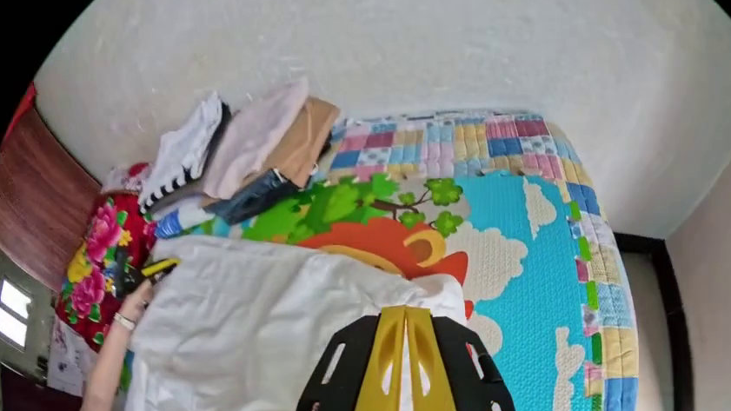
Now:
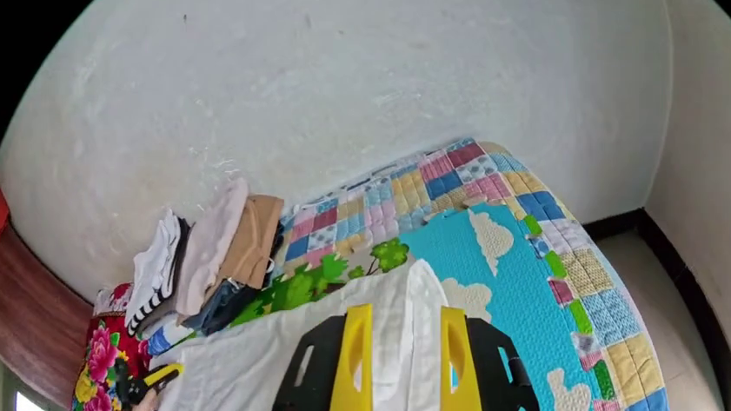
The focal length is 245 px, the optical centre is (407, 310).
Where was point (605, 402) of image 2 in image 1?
[592, 367]
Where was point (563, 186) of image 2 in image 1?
[603, 190]
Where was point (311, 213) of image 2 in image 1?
[365, 130]
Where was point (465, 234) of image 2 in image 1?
[516, 196]
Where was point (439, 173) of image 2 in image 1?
[503, 135]
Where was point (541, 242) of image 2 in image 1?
[576, 227]
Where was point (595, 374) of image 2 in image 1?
[591, 341]
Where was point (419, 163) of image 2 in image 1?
[485, 119]
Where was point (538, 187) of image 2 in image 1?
[586, 182]
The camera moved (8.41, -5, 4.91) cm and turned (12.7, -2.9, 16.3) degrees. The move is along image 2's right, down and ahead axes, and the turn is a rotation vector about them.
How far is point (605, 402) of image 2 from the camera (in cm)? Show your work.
In image 1: (592, 367)
Lens distortion: too large to triangulate
Depth ~ 24.0 cm
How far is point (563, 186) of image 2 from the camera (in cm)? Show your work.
In image 1: (603, 190)
Lens distortion: too large to triangulate
Depth ~ 89.2 cm
